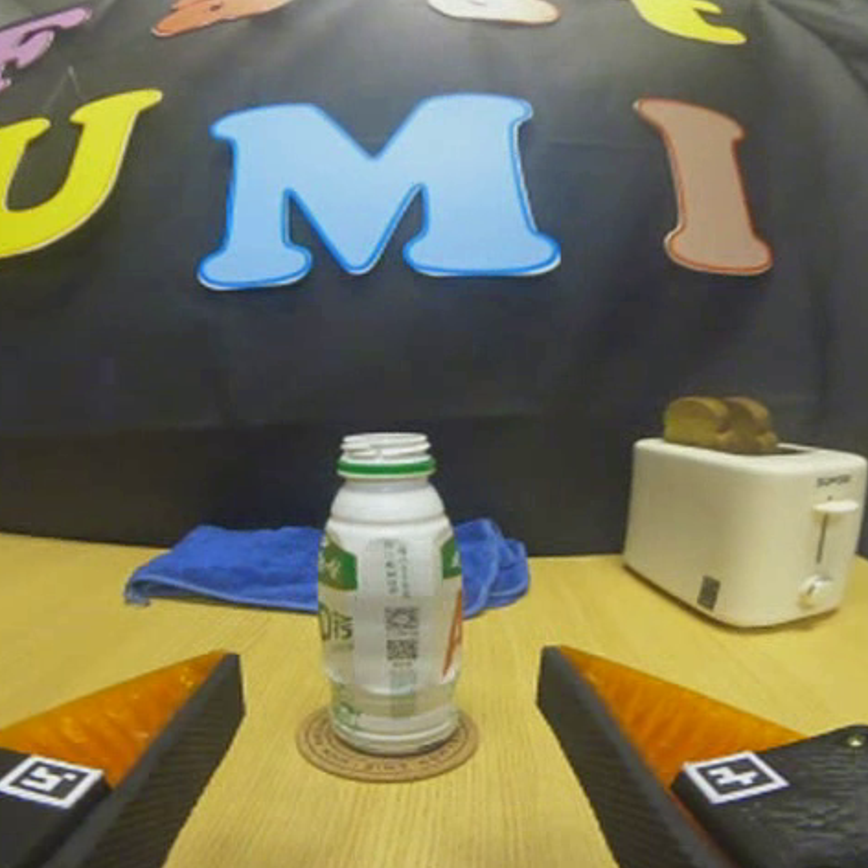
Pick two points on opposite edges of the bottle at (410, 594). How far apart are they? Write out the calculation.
True size ≈ 6.0 cm
Opposite edges: (319, 594), (462, 594)
Apparent size = 462 − 319 = 143 px
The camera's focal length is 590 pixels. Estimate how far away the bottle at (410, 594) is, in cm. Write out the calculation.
Depth = focal length × true size / apparent size = 590 × 6.0 / 143 = 24.8 cm
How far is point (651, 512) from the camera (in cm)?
48.6
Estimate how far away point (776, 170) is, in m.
0.523
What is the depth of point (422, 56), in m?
0.529
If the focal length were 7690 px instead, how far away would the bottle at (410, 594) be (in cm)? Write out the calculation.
Depth = focal length × true size / apparent size = 7690 × 6.0 / 143 = 322.7 cm
